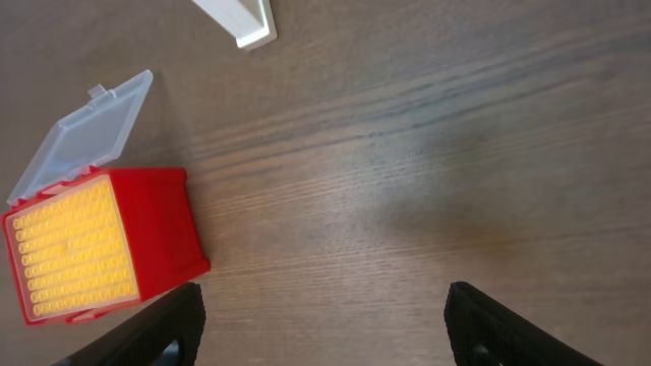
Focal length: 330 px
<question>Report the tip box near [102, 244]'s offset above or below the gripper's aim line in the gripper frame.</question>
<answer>Down: 6.0 cm.</answer>
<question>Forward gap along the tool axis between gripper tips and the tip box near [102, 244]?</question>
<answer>9.2 cm.</answer>
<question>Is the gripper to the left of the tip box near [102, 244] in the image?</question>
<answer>No.</answer>
